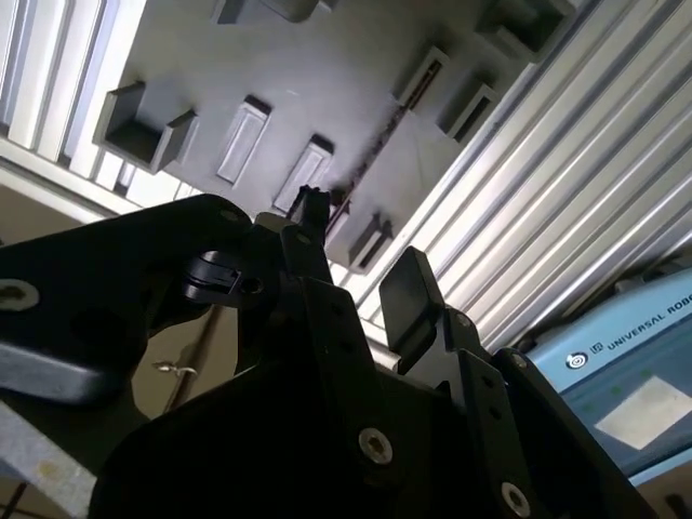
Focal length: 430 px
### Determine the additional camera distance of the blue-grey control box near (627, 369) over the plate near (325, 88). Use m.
0.085 metres.

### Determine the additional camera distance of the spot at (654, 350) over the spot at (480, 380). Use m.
0.248 metres.

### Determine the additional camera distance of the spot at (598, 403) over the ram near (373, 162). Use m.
0.084 metres.

